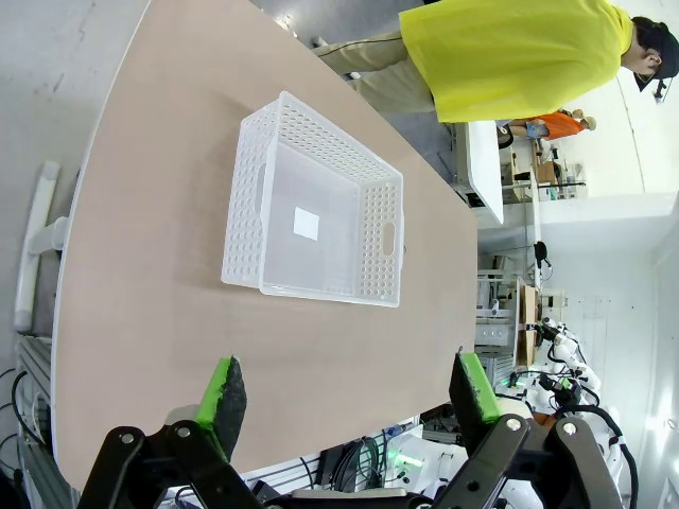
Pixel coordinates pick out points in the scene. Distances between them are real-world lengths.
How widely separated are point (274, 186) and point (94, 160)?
0.232 metres

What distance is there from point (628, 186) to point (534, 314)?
184.2cm

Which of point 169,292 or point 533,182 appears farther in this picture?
point 533,182

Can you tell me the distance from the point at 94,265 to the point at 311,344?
1.019 feet

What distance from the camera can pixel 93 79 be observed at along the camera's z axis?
3.022 feet

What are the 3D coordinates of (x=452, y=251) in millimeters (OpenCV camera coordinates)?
(305, -22, 1005)

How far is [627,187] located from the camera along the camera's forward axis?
2957mm

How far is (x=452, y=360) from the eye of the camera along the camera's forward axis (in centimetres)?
98.6

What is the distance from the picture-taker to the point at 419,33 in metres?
0.968

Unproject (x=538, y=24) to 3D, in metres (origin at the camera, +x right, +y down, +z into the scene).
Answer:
(0.518, -0.611, 0.770)

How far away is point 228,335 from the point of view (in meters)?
0.406

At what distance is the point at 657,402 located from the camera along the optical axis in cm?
261.5

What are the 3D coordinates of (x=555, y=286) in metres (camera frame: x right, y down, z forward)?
(2.237, 0.277, 3.546)

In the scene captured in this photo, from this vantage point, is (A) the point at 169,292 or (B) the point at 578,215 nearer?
(A) the point at 169,292

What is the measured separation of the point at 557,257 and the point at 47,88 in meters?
4.210

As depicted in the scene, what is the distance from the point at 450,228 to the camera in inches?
38.99

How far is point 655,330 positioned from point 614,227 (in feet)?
3.837

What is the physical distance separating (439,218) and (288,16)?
4.340 feet

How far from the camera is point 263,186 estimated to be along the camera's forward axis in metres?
0.361

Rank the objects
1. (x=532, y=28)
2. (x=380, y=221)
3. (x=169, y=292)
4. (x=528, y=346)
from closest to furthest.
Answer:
(x=169, y=292) → (x=380, y=221) → (x=532, y=28) → (x=528, y=346)

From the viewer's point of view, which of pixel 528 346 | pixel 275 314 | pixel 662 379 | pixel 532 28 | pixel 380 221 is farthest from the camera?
pixel 662 379

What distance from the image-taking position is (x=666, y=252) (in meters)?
2.693

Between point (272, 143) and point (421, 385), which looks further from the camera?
point (421, 385)
